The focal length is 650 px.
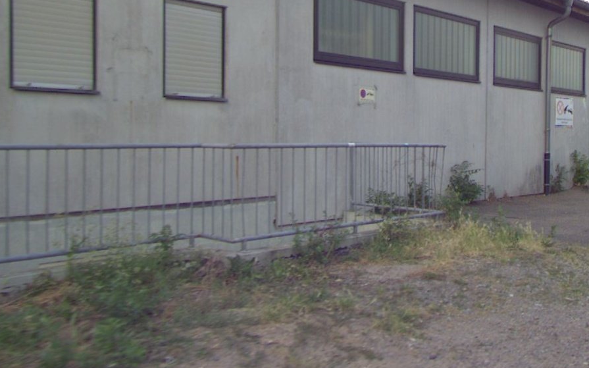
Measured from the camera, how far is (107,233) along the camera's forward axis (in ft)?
17.2

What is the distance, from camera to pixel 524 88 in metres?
12.0

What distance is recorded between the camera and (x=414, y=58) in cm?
960

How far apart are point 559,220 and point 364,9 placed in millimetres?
3823

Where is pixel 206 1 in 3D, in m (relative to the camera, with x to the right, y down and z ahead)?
(-0.95, -1.93, 7.18)

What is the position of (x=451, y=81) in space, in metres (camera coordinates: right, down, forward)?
(2.55, -1.59, 10.34)

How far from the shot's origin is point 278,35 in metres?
7.85

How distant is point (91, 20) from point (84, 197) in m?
1.62

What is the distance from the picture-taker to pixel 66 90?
616 centimetres

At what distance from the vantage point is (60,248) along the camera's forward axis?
5998mm

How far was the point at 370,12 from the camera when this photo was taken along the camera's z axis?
932cm

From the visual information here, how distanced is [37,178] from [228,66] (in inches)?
105

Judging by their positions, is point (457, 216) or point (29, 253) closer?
point (29, 253)

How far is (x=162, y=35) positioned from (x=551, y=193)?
8439 mm

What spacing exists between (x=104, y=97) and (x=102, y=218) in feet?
3.71

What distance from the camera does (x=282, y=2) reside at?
7.86 m

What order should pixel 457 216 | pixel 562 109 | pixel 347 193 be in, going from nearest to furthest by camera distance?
1. pixel 457 216
2. pixel 347 193
3. pixel 562 109

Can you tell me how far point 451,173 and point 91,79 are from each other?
6144 millimetres

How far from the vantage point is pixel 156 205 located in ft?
22.5

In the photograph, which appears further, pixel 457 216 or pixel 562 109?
pixel 562 109

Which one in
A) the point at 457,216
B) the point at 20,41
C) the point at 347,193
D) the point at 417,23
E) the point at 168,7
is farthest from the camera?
the point at 417,23

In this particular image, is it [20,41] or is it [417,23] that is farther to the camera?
[417,23]

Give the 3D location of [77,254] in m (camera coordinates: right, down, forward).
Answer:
(-2.02, 0.63, 6.33)
